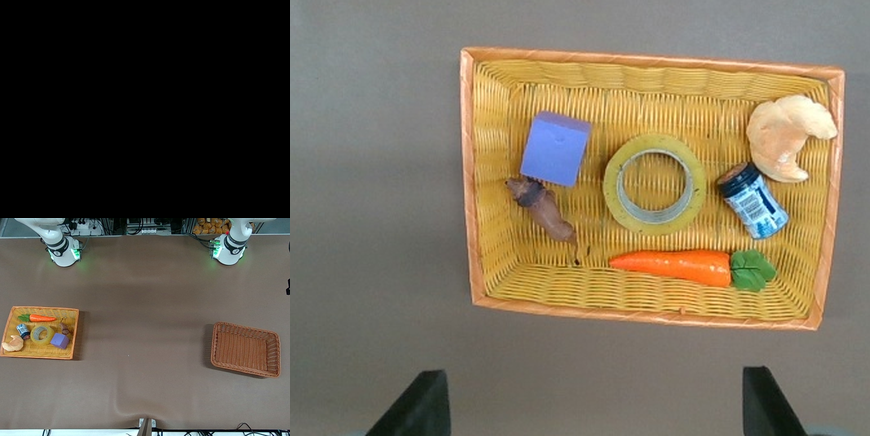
The distance from the camera to the tape at column 653, row 183 is 58.4 cm.
Between the surface at column 858, row 31 and the surface at column 609, row 435, the greater distance from the camera belongs to the surface at column 609, row 435.
The distance of the tape at column 653, row 183 from the surface at column 542, row 335 is about 24.2 cm.
The camera sees the surface at column 504, row 293 at a depth of 58.5 cm.
In this image, the depth of the surface at column 712, row 260 is roughly 57.1 cm.
From the lens, the surface at column 612, row 325 is about 63.6 cm away.
